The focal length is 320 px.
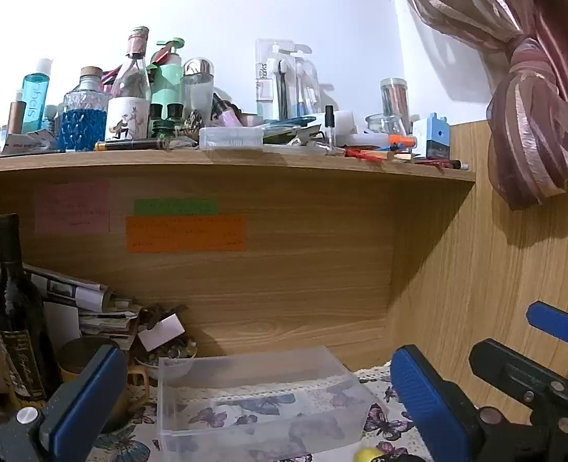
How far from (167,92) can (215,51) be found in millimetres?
169

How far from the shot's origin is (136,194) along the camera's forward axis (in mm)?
488

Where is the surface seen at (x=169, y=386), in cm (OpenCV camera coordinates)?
(-15.9, 21.7, 38.5)

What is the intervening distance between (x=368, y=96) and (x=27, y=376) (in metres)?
0.760

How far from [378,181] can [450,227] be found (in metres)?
0.186

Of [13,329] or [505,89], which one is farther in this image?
[505,89]

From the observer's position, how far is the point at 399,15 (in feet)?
2.025

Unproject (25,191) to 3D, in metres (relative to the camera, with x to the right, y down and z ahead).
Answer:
(-0.447, -0.080, 0.415)

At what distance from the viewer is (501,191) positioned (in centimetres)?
32.3

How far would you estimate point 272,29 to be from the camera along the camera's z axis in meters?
0.542

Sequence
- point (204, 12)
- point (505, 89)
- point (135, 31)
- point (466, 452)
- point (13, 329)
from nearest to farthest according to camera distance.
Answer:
point (466, 452) → point (13, 329) → point (505, 89) → point (135, 31) → point (204, 12)

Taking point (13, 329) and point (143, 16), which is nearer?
point (13, 329)

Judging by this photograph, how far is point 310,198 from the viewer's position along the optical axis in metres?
0.585

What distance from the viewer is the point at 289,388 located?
1.541 feet

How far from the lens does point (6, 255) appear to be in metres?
0.254

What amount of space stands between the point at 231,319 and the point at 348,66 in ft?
1.852

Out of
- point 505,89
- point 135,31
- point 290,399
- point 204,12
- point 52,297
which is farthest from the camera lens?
point 204,12

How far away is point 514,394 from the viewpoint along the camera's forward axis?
9.3 cm

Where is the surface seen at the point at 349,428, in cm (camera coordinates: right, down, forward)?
(8.6, 24.1, 33.2)

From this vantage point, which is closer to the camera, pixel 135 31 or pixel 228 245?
pixel 135 31

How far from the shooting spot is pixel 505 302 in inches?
14.63

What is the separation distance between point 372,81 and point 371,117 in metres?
0.194

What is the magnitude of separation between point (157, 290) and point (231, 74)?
0.412 m
